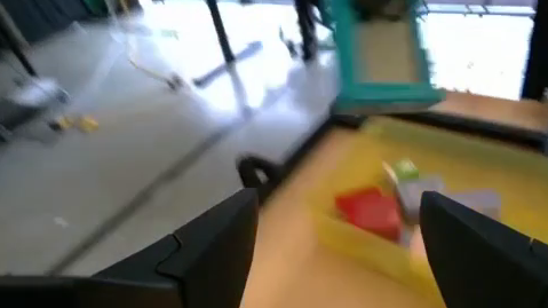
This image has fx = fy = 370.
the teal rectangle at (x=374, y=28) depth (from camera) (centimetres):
13
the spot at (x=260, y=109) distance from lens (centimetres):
239
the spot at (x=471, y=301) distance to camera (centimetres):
8
